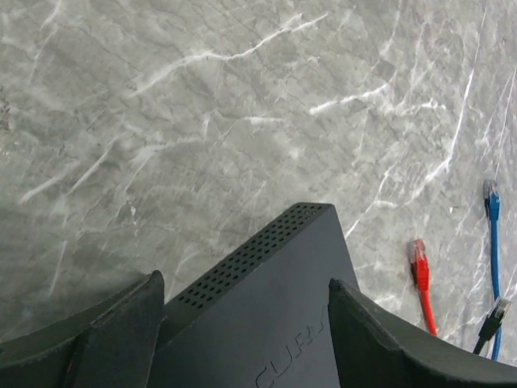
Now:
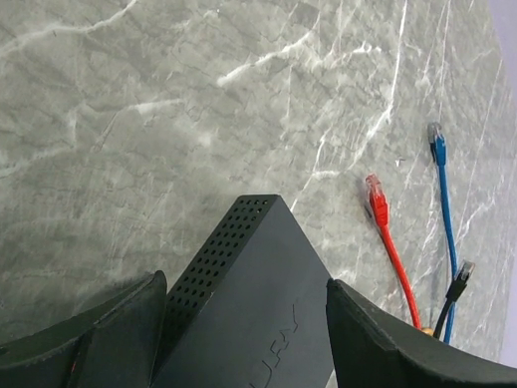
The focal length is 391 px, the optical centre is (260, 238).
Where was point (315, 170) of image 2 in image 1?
[377, 198]
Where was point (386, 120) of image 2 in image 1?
[444, 168]
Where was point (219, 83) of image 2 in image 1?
[311, 112]
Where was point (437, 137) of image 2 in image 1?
[492, 193]
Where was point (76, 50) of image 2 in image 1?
[218, 71]
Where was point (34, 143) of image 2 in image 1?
[180, 131]
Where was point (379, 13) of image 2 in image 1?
[447, 77]
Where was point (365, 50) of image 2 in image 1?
[431, 105]
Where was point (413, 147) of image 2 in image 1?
[468, 198]
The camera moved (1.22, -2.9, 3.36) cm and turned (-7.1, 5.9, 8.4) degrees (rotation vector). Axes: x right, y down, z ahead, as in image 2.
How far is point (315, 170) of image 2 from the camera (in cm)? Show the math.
In image 1: (377, 198)
Lens distortion: small
Without the rotation = (377, 198) rotated by (7.1, -5.9, -8.4) degrees = (326, 136)
Shift in y = 136 - 170 = -34 px
Pixels from centre = 136 - 238 = -102 px
Depth = (focal length · move down - pixels from centre · move ahead) / shift = (391 · (-2.9) - (-102) · 3.36) / (-34) = (-1133.9 - (-342.72)) / (-34) = -791.18 / (-34) = 23.3 cm
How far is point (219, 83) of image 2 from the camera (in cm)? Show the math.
In image 1: (311, 112)
Lens distortion: small
Without the rotation = (311, 112) rotated by (7.1, -5.9, -8.4) degrees = (249, 54)
Shift in x = 249 - 219 = 30 px
Pixels from centre = 249 - 260 = -11 px
Depth = (focal length · move right - pixels from centre · move ahead) / shift = (391 · 1.22 - (-11) · 3.36) / 30 = (477.02 - (-36.96)) / 30 = 513.98 / 30 = 17.1 cm
